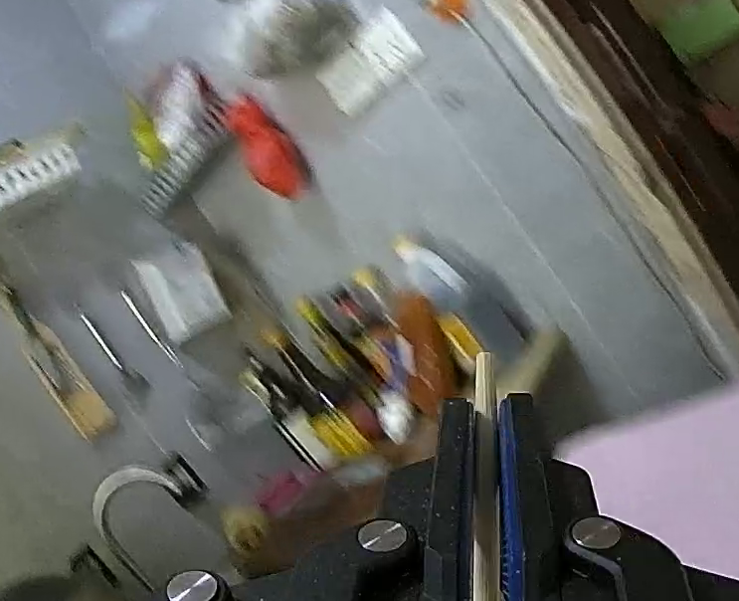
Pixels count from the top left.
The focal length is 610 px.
front-most of the point at (x=240, y=31), the point at (x=380, y=400) ... the point at (x=240, y=31)
front-most of the point at (x=708, y=4), the point at (x=215, y=333) ... the point at (x=215, y=333)
front-most of the point at (x=612, y=407), the point at (x=627, y=222) ... the point at (x=627, y=222)
sensor-to-point at (x=188, y=499) distance ... 99 cm
estimated 3D distance, the point at (x=627, y=222) to the point at (x=215, y=333) ... 76 cm
true distance the point at (x=708, y=4) to the point at (x=240, y=31) ... 142 cm
